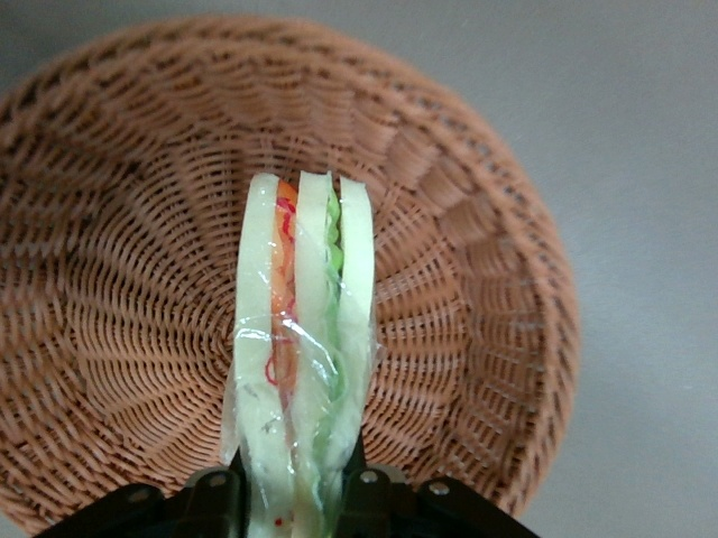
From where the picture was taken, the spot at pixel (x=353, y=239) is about 14.8 centimeters away.
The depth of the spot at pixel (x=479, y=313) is 22.4 centimeters.
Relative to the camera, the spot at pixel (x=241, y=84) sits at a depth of 17.9 centimeters.
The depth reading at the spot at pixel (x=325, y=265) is 14.2 centimeters.
